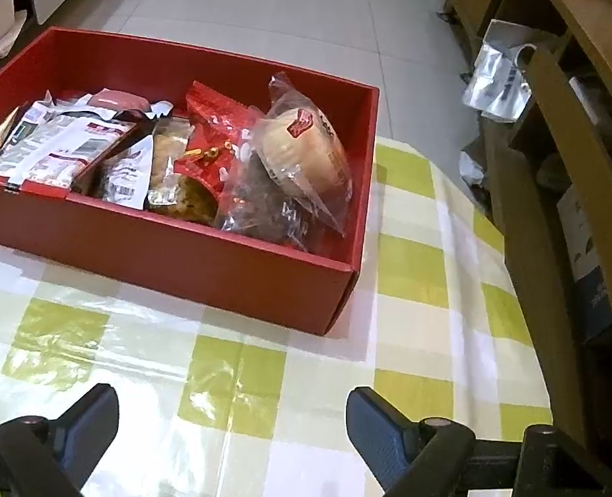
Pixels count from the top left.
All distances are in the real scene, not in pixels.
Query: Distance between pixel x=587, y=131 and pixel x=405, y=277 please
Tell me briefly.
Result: approx 324 mm
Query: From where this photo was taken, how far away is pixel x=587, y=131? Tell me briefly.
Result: Approximately 478 mm.
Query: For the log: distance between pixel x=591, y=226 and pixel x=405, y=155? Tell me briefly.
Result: It comes to 214 mm.
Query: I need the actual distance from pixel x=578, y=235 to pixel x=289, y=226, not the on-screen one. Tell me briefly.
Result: roughly 486 mm
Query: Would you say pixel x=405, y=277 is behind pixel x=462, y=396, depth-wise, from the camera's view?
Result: Yes.
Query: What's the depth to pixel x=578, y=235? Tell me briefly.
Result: That's 599 mm.
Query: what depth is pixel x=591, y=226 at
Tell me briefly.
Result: Around 447 mm.
